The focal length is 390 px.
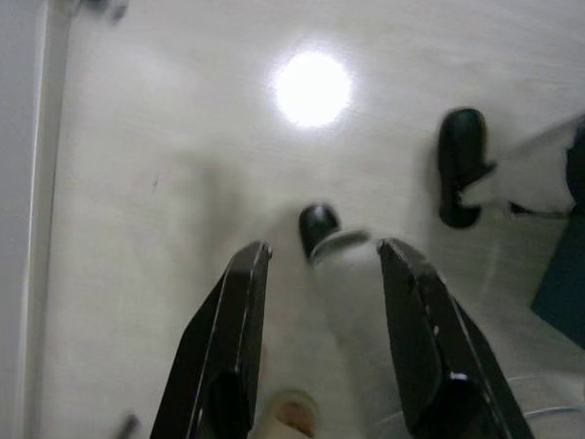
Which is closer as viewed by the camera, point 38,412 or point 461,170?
point 461,170

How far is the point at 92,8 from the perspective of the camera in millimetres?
575

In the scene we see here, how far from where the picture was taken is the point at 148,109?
23.78 inches

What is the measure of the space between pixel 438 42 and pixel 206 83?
36.8 centimetres

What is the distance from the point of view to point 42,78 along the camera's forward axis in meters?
0.533

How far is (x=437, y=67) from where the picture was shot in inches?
23.93

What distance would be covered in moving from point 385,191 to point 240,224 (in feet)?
0.797

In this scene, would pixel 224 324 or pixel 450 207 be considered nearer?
pixel 224 324

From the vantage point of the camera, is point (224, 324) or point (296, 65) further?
point (296, 65)

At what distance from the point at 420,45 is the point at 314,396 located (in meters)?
0.605

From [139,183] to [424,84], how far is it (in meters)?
0.481

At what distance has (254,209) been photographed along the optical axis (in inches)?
24.99

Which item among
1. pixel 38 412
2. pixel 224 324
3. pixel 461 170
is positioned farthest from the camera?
pixel 38 412

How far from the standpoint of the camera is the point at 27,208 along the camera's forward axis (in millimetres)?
570

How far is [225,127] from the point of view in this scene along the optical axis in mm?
609

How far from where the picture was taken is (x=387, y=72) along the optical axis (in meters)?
0.605

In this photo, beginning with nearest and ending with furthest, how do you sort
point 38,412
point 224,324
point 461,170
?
point 224,324 < point 461,170 < point 38,412

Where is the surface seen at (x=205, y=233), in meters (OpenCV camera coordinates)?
(-0.142, 0.022, 0.641)

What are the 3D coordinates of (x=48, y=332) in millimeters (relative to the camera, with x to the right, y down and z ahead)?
(-417, 192, 670)

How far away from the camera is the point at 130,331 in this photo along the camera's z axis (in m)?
0.674

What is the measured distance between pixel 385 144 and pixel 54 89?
0.501 m

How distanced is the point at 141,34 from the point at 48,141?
0.211m

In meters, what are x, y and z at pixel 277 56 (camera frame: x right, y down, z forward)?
(-0.023, -0.250, 0.592)
